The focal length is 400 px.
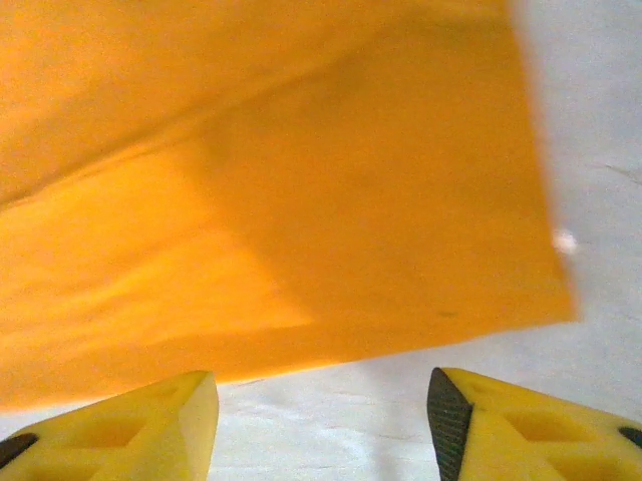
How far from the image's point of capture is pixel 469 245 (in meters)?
0.140

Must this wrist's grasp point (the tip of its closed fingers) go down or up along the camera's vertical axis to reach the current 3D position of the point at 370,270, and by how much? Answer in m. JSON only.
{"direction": "up", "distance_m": 0.024}

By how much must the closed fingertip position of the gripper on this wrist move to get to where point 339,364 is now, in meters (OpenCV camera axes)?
(0.009, 0.021, 0.086)

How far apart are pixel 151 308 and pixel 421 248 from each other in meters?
0.127

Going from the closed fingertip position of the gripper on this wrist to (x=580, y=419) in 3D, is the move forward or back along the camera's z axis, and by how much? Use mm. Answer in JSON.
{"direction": "back", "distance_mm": 28}

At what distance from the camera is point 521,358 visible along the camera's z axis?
0.518ft

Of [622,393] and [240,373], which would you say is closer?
[622,393]

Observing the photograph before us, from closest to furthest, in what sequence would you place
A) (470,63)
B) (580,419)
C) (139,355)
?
(580,419), (470,63), (139,355)

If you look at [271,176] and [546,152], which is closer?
[546,152]

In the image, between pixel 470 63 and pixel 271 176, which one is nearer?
pixel 470 63

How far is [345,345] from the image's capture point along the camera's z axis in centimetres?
17.2

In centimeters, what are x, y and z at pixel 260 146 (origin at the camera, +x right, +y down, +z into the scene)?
(-2.0, -3.4, 14.1)

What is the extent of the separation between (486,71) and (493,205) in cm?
4.3

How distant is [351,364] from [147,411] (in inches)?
4.67

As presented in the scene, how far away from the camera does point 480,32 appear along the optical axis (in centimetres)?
11.2

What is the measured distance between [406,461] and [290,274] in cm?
12.0

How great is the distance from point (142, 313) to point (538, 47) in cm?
18.8

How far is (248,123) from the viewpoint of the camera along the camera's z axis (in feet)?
0.454

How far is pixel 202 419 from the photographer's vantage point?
0.274 feet

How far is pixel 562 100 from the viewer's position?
0.116 metres

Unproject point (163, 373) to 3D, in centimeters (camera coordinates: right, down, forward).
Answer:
(-8.0, 6.8, 20.4)

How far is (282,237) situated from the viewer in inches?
6.07

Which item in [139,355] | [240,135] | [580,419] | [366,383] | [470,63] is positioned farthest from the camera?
[139,355]

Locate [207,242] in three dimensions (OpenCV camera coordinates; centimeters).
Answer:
(-4.5, 0.0, 16.3)

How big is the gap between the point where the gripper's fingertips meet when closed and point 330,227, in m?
0.068

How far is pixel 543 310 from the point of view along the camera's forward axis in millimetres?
146

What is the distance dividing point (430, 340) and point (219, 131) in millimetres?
117
